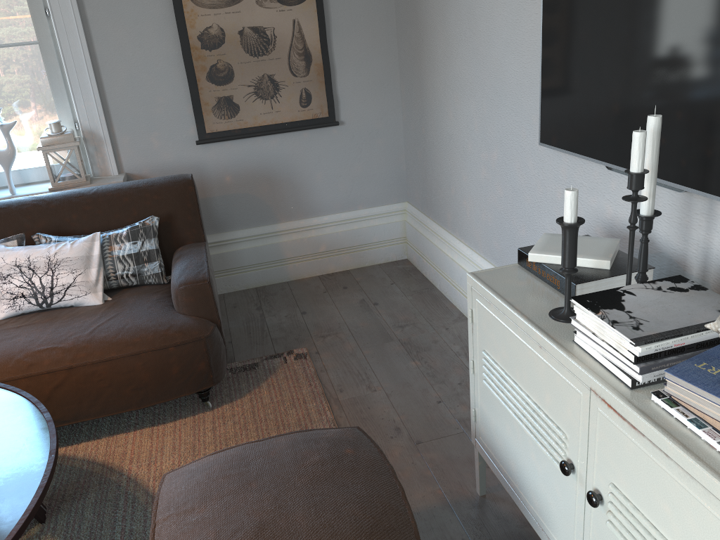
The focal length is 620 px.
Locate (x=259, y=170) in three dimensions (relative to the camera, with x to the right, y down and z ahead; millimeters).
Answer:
(-568, -537, 3510)

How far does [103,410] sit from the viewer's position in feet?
7.58

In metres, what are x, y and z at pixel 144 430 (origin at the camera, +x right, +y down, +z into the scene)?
(-0.84, 0.64, 2.44)

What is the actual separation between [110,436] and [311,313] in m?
1.20

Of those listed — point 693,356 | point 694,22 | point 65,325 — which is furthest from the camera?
point 65,325

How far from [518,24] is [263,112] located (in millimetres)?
1599

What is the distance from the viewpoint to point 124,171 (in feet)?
10.9

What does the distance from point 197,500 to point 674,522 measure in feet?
3.25

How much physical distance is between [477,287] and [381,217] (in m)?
2.17

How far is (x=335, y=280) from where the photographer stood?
3.69m

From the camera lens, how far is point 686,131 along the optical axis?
4.88 feet

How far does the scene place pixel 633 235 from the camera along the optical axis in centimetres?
130

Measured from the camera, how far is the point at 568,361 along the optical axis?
1.27 metres

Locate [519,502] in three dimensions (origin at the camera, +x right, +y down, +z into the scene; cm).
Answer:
(42, 62, 165)

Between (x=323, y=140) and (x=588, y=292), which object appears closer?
(x=588, y=292)

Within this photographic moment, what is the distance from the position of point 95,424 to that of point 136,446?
11.3 inches

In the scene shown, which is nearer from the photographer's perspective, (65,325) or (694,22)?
(694,22)

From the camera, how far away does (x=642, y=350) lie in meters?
1.10

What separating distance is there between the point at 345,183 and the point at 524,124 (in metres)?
1.54

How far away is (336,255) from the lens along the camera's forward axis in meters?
3.78

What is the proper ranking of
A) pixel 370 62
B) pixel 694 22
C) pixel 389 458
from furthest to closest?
pixel 370 62
pixel 389 458
pixel 694 22

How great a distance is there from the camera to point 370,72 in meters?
3.49
